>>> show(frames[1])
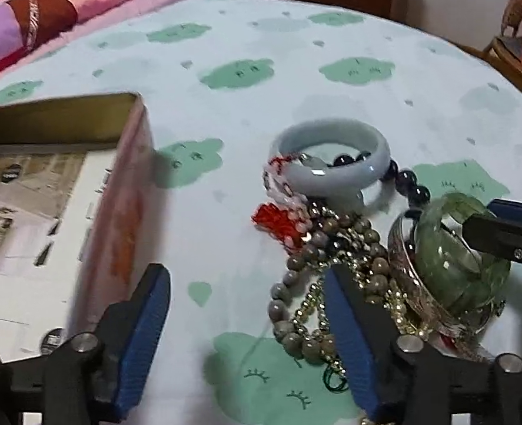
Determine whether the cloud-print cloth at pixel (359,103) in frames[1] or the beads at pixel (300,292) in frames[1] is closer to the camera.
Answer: The beads.
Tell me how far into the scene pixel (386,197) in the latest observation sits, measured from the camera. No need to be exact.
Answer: 8in.
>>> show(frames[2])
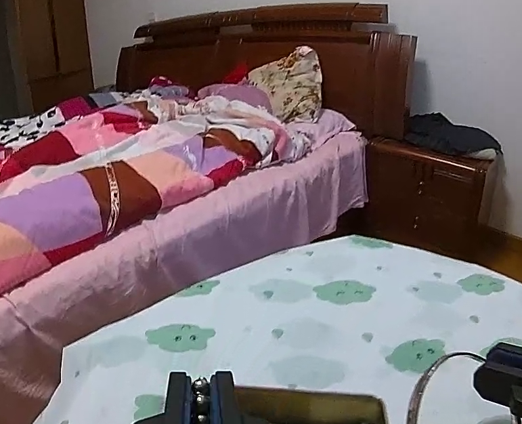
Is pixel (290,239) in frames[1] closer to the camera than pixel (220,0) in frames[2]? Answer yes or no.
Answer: Yes.
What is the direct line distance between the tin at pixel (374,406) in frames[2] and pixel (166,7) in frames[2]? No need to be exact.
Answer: 118in.
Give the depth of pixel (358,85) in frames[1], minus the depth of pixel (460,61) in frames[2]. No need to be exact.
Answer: -57in.
